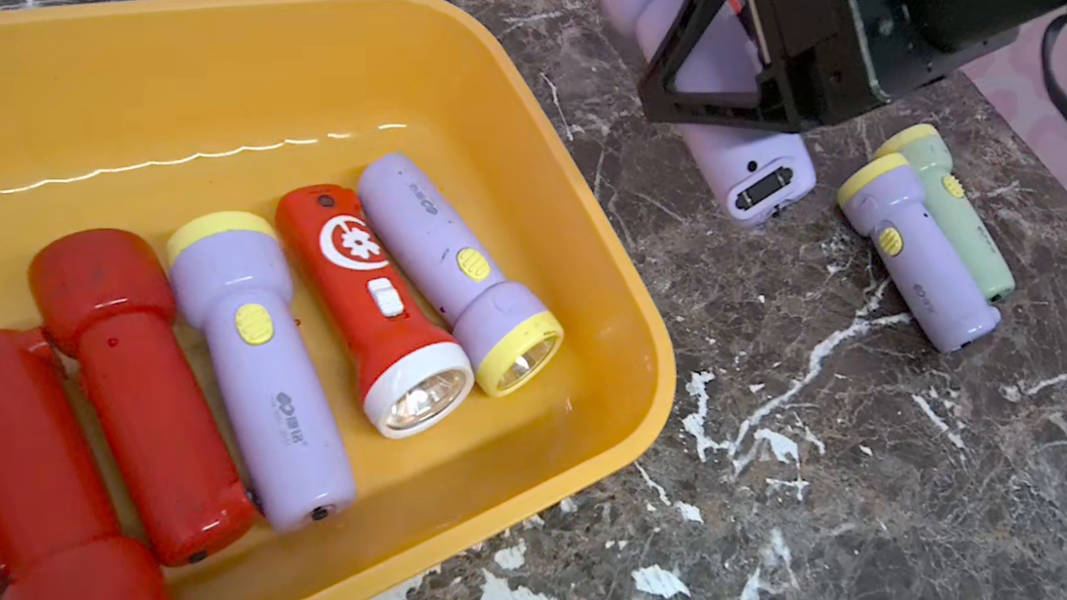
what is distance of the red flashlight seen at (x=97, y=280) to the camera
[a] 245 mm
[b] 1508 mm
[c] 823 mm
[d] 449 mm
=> [a]
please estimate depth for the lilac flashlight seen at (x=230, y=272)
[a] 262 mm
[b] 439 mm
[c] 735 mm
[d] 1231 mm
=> [a]
